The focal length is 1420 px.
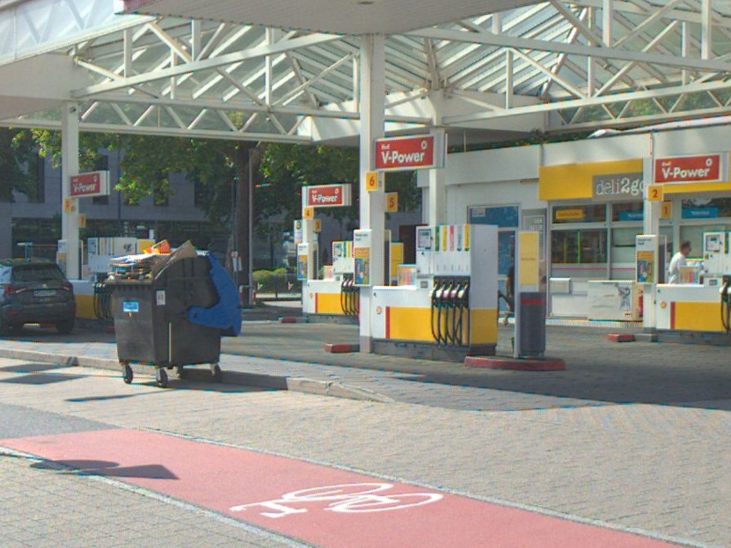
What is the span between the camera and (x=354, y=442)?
11.5 m

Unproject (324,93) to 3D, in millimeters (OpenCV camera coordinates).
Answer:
(-1208, -5001, 41580)

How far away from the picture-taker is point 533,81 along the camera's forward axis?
3979 centimetres

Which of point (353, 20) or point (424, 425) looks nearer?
point (424, 425)

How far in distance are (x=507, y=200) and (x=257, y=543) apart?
3050 centimetres

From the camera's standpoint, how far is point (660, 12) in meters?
27.6

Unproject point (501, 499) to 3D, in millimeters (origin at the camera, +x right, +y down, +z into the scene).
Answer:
(836, 1333, 8912)

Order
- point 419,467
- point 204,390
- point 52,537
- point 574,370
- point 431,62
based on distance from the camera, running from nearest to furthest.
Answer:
point 52,537 → point 419,467 → point 204,390 → point 574,370 → point 431,62

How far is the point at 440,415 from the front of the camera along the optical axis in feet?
43.1

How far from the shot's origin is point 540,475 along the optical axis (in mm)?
9800

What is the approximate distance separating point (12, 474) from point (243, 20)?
40.9 feet

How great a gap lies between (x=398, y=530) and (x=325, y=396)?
697 centimetres

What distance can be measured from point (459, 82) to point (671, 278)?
11359 millimetres

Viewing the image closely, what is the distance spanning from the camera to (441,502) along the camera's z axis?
29.0 ft

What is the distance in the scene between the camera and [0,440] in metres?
12.0

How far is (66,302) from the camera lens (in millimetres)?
29239

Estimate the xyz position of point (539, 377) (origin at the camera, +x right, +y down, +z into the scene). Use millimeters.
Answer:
(2218, 1274, 18518)

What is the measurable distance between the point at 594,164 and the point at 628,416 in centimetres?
2248

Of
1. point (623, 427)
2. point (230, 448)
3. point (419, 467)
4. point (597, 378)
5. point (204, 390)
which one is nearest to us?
point (419, 467)

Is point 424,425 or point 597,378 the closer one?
point 424,425

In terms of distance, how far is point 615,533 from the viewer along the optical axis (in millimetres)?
7948

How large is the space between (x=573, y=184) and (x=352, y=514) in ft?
91.2

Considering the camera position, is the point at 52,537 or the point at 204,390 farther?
the point at 204,390
